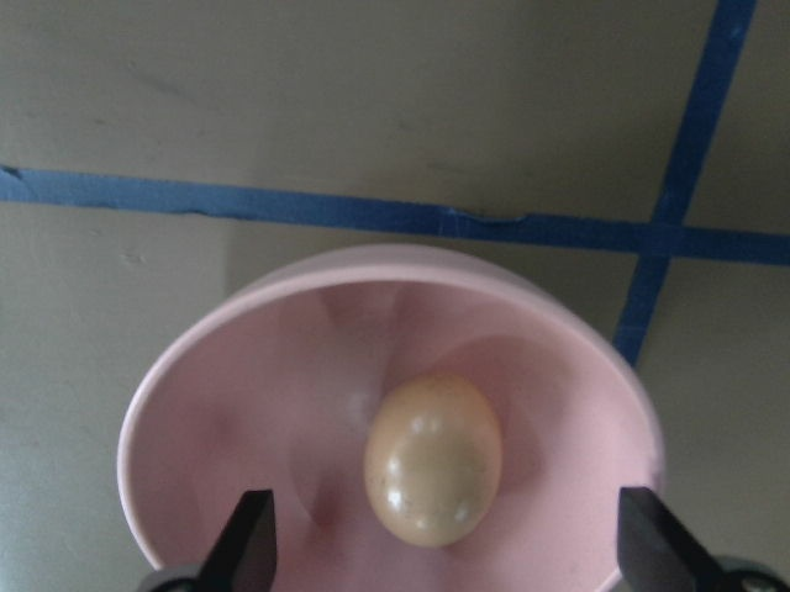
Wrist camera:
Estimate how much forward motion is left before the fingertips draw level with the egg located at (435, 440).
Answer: Approximately 9 mm.
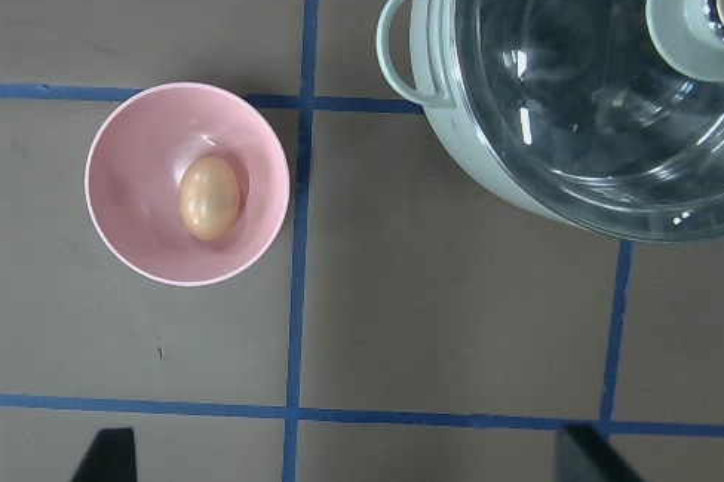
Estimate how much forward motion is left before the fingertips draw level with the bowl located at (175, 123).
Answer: Approximately 326 mm.
